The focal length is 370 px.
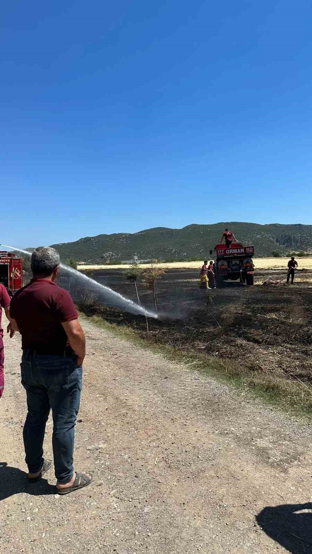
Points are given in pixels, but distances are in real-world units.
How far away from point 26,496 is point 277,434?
8.90ft

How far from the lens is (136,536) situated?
2654 millimetres

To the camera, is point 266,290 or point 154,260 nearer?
point 154,260

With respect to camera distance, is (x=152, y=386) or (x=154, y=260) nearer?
(x=152, y=386)

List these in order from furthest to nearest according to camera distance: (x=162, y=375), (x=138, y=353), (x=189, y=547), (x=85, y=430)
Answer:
(x=138, y=353) > (x=162, y=375) > (x=85, y=430) > (x=189, y=547)

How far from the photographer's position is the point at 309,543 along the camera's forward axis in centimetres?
259

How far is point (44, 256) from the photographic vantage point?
10.0ft

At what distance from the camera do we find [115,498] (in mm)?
3061

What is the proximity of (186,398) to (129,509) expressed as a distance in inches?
101

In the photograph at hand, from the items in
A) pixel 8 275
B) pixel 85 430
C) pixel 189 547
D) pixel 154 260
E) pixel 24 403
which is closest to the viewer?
pixel 189 547

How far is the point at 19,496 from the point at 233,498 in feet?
5.82

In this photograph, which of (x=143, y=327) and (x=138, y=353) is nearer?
(x=138, y=353)

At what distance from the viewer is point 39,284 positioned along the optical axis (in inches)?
116

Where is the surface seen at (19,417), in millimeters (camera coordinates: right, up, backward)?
(-1728, -1789, -4727)

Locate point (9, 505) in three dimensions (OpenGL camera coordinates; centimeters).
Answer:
(-118, -183, -299)

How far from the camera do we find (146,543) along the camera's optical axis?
102 inches

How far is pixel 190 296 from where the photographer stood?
20.8m

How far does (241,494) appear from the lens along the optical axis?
3117 millimetres

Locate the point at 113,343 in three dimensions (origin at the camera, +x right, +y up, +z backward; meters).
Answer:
(-1.04, -1.65, -9.18)

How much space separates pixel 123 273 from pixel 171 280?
52.5ft

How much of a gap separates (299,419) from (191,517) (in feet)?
7.78

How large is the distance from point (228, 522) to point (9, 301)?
2764 mm

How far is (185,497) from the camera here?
10.1 ft
